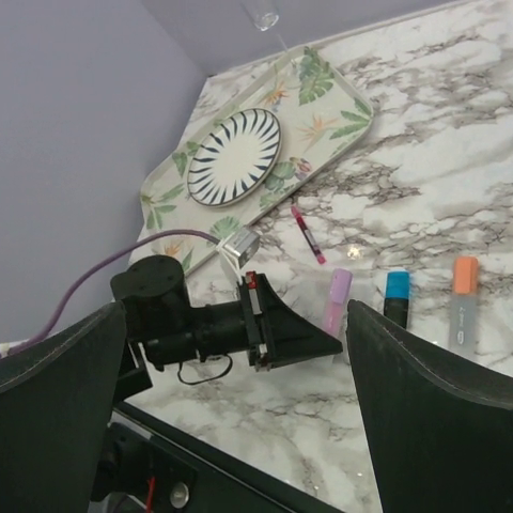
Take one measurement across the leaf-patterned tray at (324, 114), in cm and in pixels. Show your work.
Actual size ≈ 41.0 cm
Edges: (167, 229), (343, 77)
Size in the image = √((343 − 167)² + (229 − 77)²) = 233 px
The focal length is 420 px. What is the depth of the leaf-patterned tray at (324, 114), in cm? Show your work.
Distance from the camera = focal length × actual size ÷ size in the image = 420 × 41.0 ÷ 233 = 73.9 cm
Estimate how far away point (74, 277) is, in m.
0.790
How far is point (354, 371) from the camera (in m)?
0.136
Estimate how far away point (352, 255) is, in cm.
54.7
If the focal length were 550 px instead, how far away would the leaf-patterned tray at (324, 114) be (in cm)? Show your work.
Distance from the camera = focal length × actual size ÷ size in the image = 550 × 41.0 ÷ 233 = 96.8 cm
